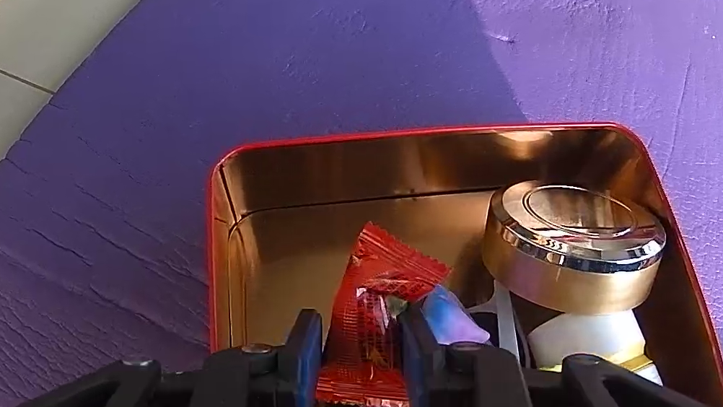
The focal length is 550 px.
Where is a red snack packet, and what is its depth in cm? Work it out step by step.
Pixel: (359, 372)
Edge pixels: (355, 404), (404, 244)
Size in pixels = sqrt((404 - 355)**2 + (404 - 244)**2) = 167 px
Real size ~ 4.6 cm
Depth = focal length * real size / size in pixels = 550 * 4.6 / 167 = 15.1 cm
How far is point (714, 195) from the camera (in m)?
0.268
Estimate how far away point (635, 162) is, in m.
0.205
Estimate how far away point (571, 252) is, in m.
0.170
